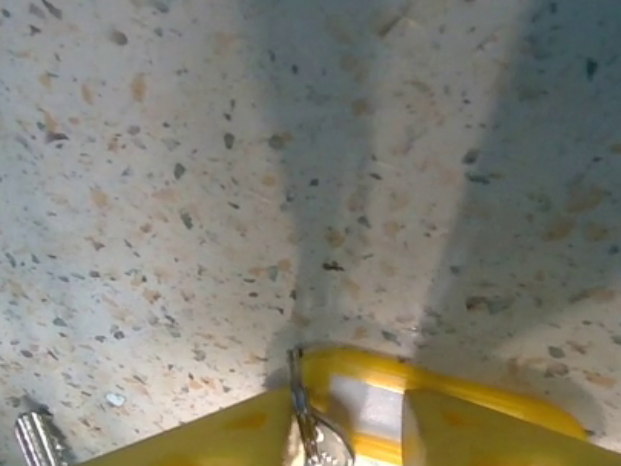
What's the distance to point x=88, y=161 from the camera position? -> 9 centimetres
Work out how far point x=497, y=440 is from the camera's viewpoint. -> 7 centimetres
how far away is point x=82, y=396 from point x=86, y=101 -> 7 centimetres
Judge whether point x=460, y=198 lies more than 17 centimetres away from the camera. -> no
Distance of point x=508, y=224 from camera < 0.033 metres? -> no
